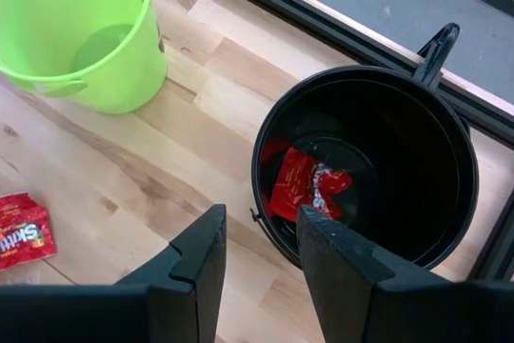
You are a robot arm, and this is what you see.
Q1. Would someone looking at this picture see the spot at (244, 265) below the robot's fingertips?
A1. yes

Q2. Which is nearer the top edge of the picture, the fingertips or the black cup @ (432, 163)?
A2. the black cup @ (432, 163)

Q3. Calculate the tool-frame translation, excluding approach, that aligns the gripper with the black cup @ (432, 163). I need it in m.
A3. 0.136 right; 0.022 down

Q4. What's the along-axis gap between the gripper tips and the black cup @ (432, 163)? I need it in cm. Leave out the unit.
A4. 12.6

